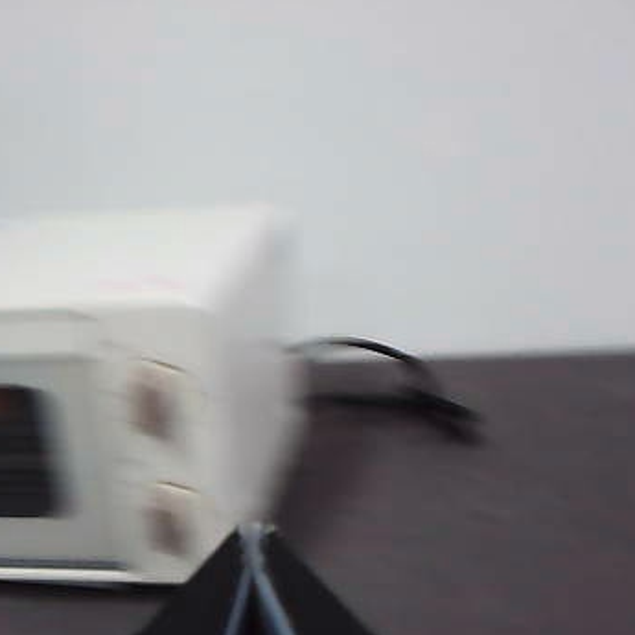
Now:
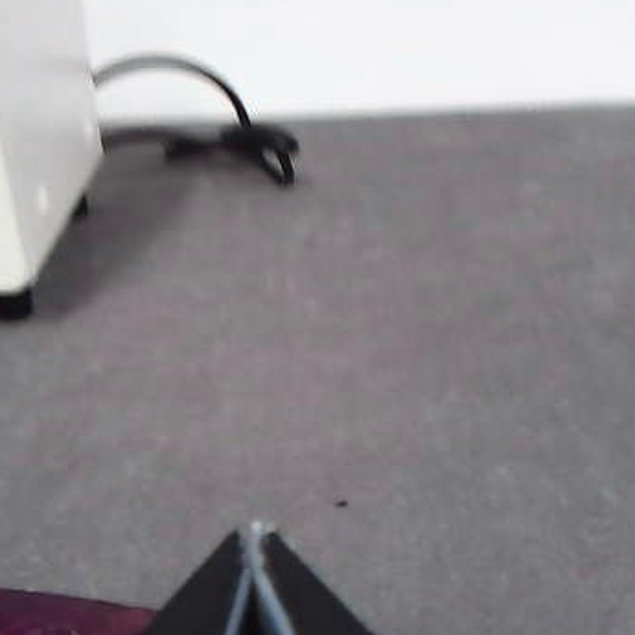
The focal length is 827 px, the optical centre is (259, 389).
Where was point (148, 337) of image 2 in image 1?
hidden
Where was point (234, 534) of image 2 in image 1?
on the gripper
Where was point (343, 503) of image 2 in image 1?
out of view
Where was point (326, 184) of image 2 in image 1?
[503, 439]
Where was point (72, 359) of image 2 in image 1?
out of view
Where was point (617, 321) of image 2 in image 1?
out of view
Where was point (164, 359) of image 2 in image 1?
out of view
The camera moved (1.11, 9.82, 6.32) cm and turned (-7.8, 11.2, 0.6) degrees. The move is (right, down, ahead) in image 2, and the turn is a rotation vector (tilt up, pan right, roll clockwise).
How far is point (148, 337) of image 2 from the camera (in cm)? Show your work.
In image 1: hidden, so can't triangulate
Estimated depth: about 42.8 cm
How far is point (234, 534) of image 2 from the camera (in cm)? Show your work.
In image 1: it moves with the camera, so can't triangulate
Estimated depth: about 12.8 cm
